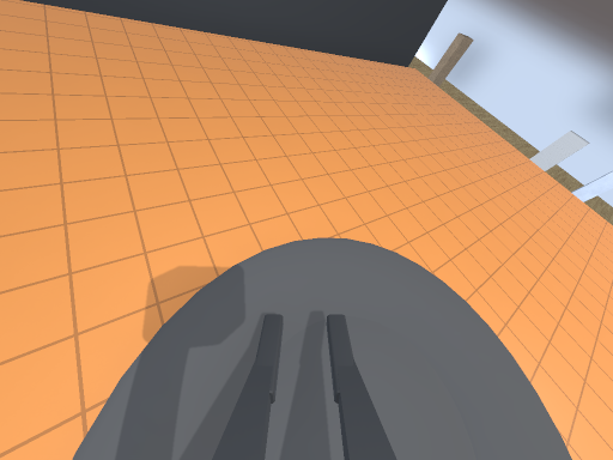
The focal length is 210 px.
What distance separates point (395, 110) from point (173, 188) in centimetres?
37.3

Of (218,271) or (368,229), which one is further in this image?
(368,229)

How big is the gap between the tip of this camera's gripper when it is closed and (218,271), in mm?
63

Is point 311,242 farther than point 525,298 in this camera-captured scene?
No

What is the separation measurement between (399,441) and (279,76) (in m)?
0.39

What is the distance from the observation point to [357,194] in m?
0.21

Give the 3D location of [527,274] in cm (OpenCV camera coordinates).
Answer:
(23.7, 4.8, 22.6)

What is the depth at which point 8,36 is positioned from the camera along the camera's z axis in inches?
7.35

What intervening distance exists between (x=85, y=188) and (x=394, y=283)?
0.706 ft

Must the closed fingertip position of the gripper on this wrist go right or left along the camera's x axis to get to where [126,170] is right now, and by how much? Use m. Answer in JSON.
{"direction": "left", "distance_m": 0.128}

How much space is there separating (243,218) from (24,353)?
0.386ft

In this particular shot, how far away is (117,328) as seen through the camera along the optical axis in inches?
4.08

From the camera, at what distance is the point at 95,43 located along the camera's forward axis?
21.8 cm

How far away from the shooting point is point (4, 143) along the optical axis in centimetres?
13.5

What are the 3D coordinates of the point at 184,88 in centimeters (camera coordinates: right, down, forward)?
(-12.8, -15.0, 22.3)

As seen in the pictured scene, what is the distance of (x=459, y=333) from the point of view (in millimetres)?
144

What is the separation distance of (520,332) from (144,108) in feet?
1.25

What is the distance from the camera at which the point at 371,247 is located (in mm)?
154

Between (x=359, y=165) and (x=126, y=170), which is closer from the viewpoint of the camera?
(x=126, y=170)

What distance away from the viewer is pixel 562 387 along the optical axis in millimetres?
163

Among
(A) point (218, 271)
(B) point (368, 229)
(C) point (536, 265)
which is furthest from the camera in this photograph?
(C) point (536, 265)

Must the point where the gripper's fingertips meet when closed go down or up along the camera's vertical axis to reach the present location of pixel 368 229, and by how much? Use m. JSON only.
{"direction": "up", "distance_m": 0.047}

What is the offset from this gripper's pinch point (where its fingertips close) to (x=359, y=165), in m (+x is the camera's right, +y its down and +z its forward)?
(0.062, -0.120, 0.134)

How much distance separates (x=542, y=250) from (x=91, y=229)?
443 millimetres

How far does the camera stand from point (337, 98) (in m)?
0.32

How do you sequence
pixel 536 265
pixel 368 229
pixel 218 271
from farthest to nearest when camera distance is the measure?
pixel 536 265 > pixel 368 229 > pixel 218 271

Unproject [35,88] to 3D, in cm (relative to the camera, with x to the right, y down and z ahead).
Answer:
(-21.3, -11.1, 16.6)
